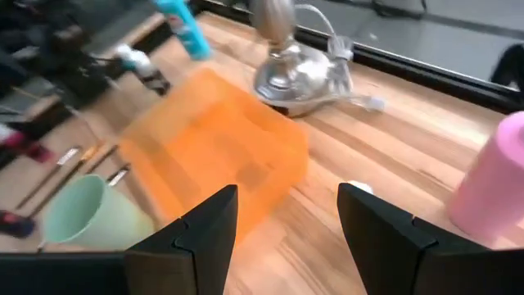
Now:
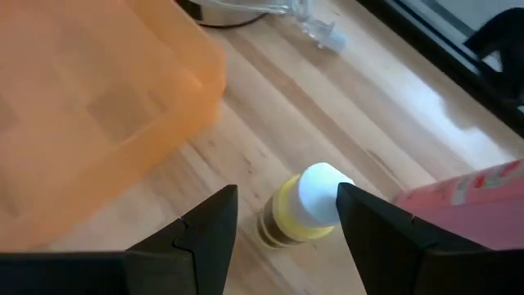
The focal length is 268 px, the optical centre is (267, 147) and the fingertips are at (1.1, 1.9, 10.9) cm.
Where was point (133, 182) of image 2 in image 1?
[263, 215]
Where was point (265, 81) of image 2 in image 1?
[334, 140]
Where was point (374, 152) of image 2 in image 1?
[423, 169]
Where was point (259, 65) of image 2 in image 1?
[328, 132]
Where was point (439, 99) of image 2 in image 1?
[472, 123]
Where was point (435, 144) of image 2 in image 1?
[475, 155]
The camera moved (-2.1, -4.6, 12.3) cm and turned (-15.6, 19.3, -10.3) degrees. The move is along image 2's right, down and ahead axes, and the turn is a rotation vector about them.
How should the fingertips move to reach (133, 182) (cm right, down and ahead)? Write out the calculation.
Match in image 1: (263, 215)
Lens distortion: small
Without the rotation = (263, 215) rotated by (15.6, -19.3, 10.3) degrees = (164, 132)
Parallax in y = 132 - 182 = -50 px
Pixels from centre = 132 - 147 = -15 px
Depth = (focal length * move down - pixels from centre * move ahead) / parallax = (268 * (-4.6) - (-15) * 12.3) / (-50) = (-1232.8 - (-184.5)) / (-50) = -1048.3 / (-50) = 21.0 cm
Right of the camera = (x - centre x) * depth / focal length = (133 - 267) * 21.0 / 268 = -10.5 cm
Down from the camera = (y - centre y) * depth / focal length = (182 - 147) * 21.0 / 268 = 2.7 cm
Offset = (right, down, depth) - fingertips = (-10.5, 2.7, 21.0) - (1.1, 1.9, 10.9) = (-11.6, 0.8, 10.1) cm
Would the fingertips close on that exact spot? no
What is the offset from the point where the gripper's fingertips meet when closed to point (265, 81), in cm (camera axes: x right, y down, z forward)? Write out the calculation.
Match in image 1: (334, 140)
Lens distortion: small
Without the rotation = (334, 140) rotated by (15.6, -19.3, 10.3) degrees = (250, 70)
Parallax in x = 250 - 265 = -15 px
Pixels from centre = 250 - 267 = -17 px
Depth = (focal length * move right - pixels from centre * move ahead) / parallax = (268 * (-2.1) - (-17) * 12.3) / (-15) = (-562.8 - (-209.1)) / (-15) = -353.7 / (-15) = 23.6 cm
Right of the camera = (x - centre x) * depth / focal length = (265 - 267) * 23.6 / 268 = -0.2 cm
Down from the camera = (y - centre y) * depth / focal length = (81 - 147) * 23.6 / 268 = -5.8 cm
Offset = (right, down, depth) - fingertips = (-0.2, -5.8, 23.6) - (1.1, 1.9, 10.9) = (-1.3, -7.7, 12.7) cm
Would the fingertips close on that exact spot? no
